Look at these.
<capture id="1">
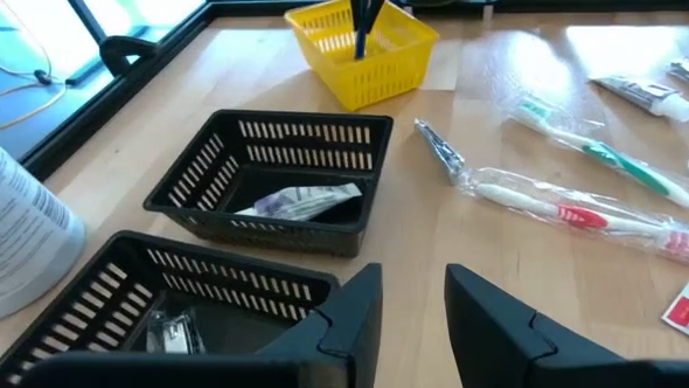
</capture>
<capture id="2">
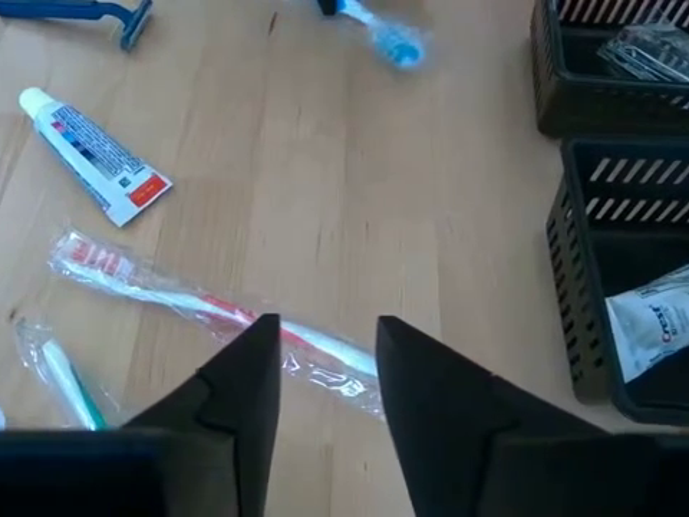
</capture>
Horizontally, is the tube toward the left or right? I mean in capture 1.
right

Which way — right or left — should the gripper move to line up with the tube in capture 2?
left

